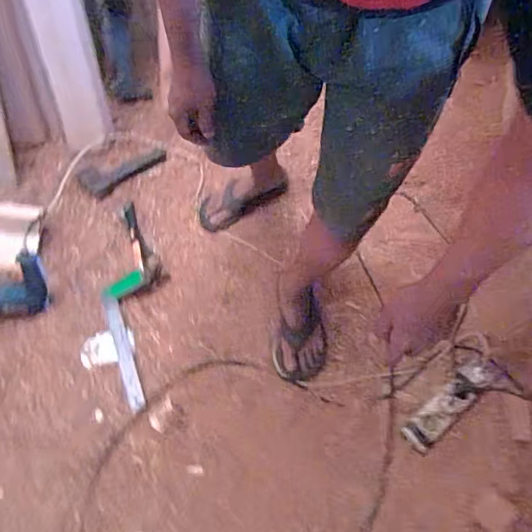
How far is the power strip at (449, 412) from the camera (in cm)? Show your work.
Edges: (408, 443), (488, 363)
True span ≈ 25.5 cm
Span in the image = √((488 − 408)² + (443 − 363)²) = 113 px
Focal length ≈ 490 px
Distance = focal length × true span / span in the image = 490 × 25.5 / 113 = 110.6 cm
